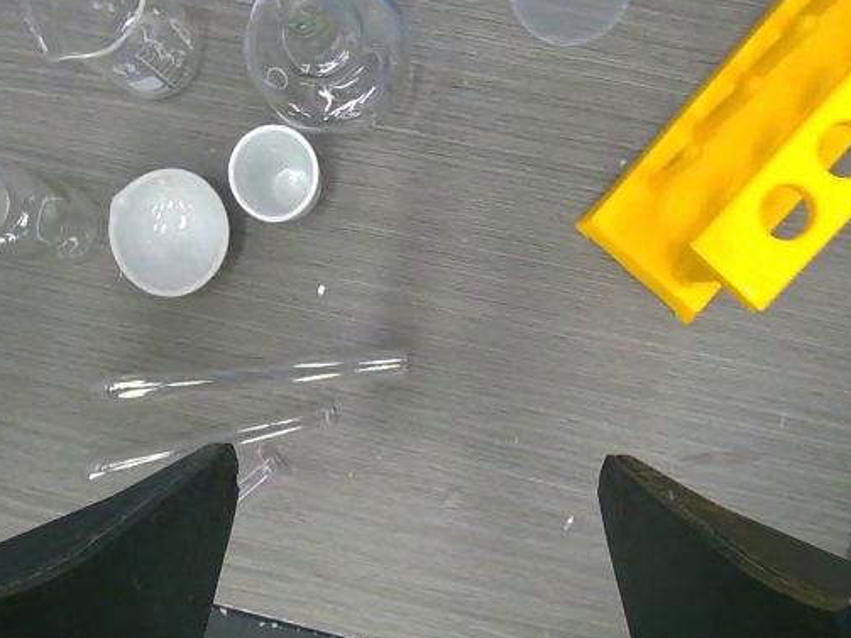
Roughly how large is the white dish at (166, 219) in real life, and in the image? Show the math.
Actual size ≈ 6.5 cm
Opposite edges: (169, 170), (169, 297)
Size in pixels = 297 − 170 = 127 px
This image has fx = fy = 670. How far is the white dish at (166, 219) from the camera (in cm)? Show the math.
Distance = focal length × actual size / size in pixels = 670 × 6.5 / 127 = 34.3 cm
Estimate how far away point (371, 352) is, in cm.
36.3
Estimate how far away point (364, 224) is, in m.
0.357
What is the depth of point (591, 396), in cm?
35.7
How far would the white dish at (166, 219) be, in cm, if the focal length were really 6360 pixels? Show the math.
Distance = focal length × actual size / size in pixels = 6360 × 6.5 / 127 = 325.5 cm
